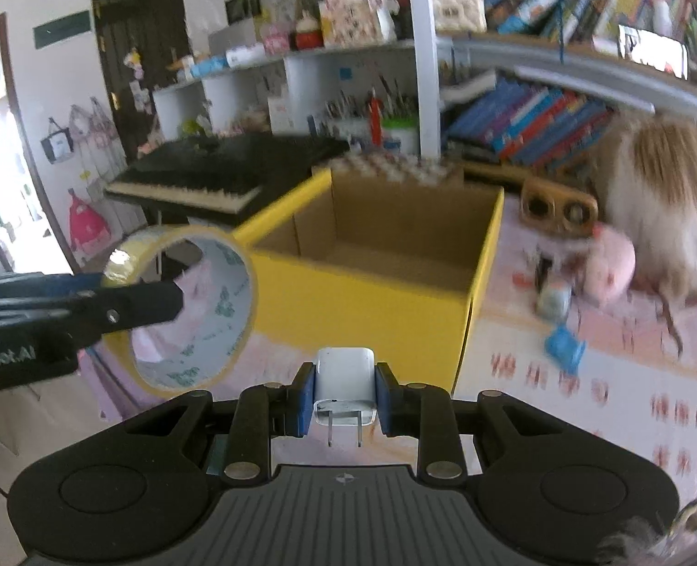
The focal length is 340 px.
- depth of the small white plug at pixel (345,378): 5 inches
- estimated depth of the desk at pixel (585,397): 10 inches
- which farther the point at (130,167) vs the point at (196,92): The point at (196,92)
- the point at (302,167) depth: 28 inches
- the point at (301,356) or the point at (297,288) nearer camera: The point at (297,288)
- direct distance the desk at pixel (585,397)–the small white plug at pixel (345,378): 11 inches
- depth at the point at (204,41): 44 inches
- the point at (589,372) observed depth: 11 inches
